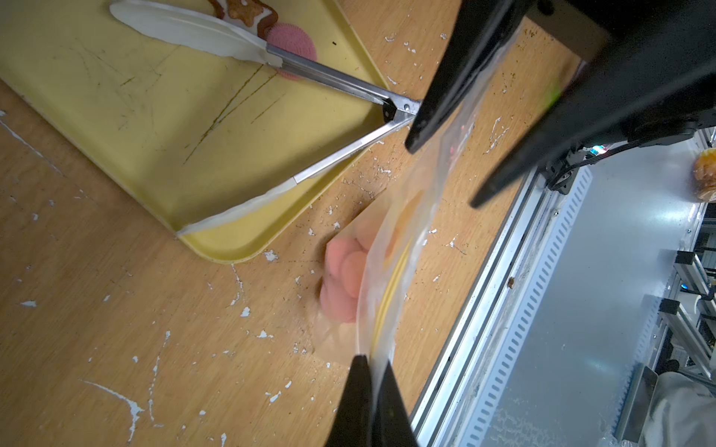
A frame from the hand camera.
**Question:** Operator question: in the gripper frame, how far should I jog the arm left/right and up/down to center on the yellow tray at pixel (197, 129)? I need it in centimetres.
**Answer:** It's 13.1 centimetres left and 6.2 centimetres up in the gripper's frame.

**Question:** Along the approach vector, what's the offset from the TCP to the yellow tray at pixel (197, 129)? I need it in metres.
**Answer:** 0.145 metres along the approach axis.

